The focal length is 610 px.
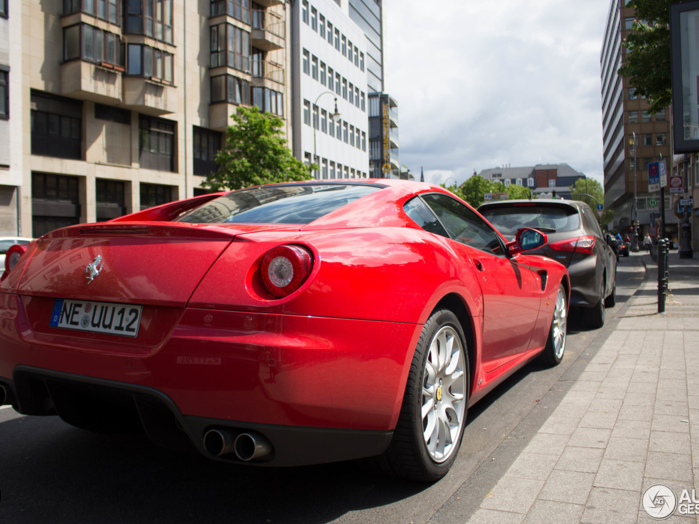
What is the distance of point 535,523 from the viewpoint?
7.82 ft

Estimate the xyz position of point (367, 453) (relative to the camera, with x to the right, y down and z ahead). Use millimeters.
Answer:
(71, 748, 2396)

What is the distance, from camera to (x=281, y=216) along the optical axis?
290cm

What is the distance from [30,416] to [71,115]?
2649 cm

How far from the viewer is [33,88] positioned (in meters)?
25.5

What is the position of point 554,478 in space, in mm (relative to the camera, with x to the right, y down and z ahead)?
(941, 993, 2834)

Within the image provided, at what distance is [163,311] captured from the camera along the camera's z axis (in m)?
2.31

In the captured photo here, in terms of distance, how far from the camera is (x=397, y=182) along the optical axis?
352cm

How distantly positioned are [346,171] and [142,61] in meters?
30.3

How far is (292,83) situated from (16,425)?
45.5 meters

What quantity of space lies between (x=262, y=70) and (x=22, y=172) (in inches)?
761

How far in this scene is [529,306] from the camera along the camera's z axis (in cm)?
431

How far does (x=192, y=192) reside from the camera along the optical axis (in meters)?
33.5

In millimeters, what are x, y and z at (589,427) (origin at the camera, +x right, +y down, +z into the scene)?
(1383, 958, 3570)

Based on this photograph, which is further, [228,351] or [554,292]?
[554,292]

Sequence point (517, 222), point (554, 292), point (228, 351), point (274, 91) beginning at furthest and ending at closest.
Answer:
1. point (274, 91)
2. point (517, 222)
3. point (554, 292)
4. point (228, 351)

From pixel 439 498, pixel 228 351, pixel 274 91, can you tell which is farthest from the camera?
pixel 274 91

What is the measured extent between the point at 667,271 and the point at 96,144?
82.9 feet

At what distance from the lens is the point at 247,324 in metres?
2.16

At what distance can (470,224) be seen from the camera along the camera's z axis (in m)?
3.93

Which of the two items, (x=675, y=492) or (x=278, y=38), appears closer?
(x=675, y=492)

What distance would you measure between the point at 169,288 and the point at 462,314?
1.54m
